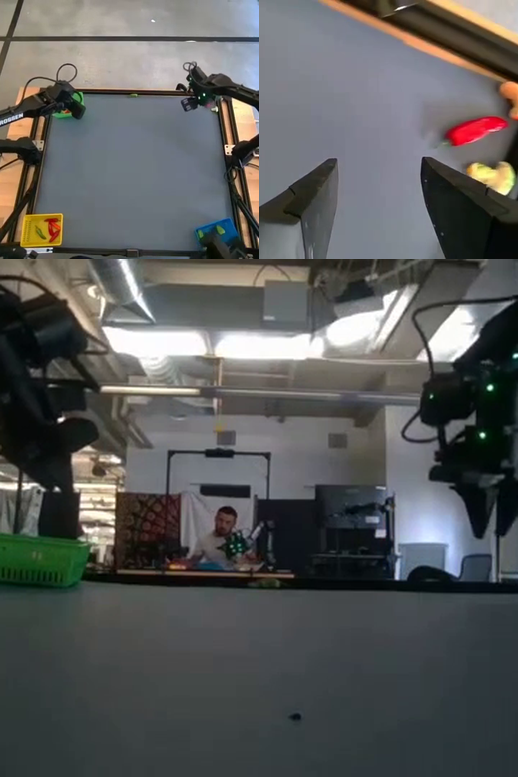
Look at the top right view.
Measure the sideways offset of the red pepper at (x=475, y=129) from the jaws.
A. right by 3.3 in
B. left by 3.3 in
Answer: A
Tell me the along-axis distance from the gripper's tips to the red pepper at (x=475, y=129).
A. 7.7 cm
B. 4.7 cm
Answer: A
